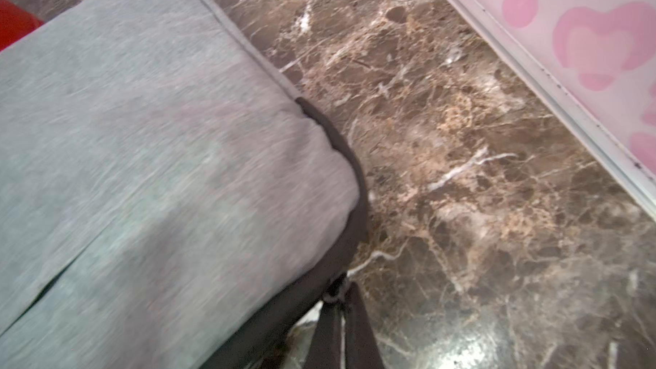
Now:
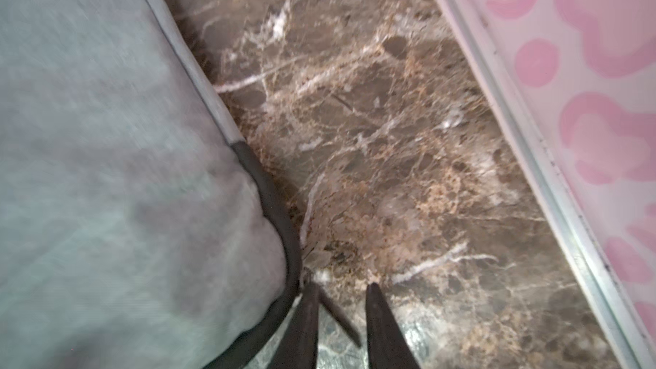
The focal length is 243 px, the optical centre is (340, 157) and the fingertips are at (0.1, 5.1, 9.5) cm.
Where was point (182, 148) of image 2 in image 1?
[259, 97]
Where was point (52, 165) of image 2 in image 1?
[166, 120]
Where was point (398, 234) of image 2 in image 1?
[426, 152]
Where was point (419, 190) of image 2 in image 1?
[437, 115]
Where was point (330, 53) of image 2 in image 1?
[346, 32]
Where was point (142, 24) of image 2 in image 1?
[220, 35]
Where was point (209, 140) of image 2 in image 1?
[278, 92]
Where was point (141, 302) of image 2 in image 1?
[233, 202]
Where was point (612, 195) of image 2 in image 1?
[618, 93]
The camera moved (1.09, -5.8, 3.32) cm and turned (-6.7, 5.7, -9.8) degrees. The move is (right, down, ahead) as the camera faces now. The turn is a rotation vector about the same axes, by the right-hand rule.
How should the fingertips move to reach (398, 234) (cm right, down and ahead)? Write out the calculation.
Same point in image 1: (426, 152)
Lens distortion: small
With the camera's turn undone = (426, 152) rotated by (6.7, -5.7, 9.8) degrees = (402, 136)
Disparity in y = 136 - 234 = -98 px
Pixels from centre = 136 - 157 = -21 px
Depth = (focal length * move down - pixels from centre * move ahead) / disparity = (243 * (-5.8) - (-21) * 3.32) / (-98) = (-1409.4 - (-69.72)) / (-98) = -1339.68 / (-98) = 13.7 cm
Right of the camera: about 3.3 cm
Down from the camera: about 4.0 cm
From the fingertips = (right, down, depth) - fingertips = (3.3, 4.0, 13.7) - (0.1, 5.1, 9.5) = (3.2, -1.1, 4.2) cm
Between the fingers? no
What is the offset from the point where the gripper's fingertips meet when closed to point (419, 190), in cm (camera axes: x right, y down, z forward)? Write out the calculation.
Same point in image 1: (437, 115)
Lens distortion: small
With the camera's turn undone = (437, 115) rotated by (6.7, -5.7, 9.8) degrees = (420, 102)
Disparity in y = 102 - 190 = -88 px
Pixels from centre = 102 - 157 = -55 px
Depth = (focal length * move down - pixels from centre * move ahead) / disparity = (243 * (-5.8) - (-55) * 3.32) / (-88) = (-1409.4 - (-182.6)) / (-88) = -1226.8 / (-88) = 13.9 cm
Right of the camera = (x - centre x) * depth / focal length = (419 - 340) * 13.9 / 243 = 4.5 cm
Down from the camera = (y - centre y) * depth / focal length = (190 - 157) * 13.9 / 243 = 1.9 cm
From the fingertips = (right, down, depth) - fingertips = (4.5, 1.9, 13.9) - (0.1, 5.1, 9.5) = (4.4, -3.2, 4.4) cm
Between the fingers? no
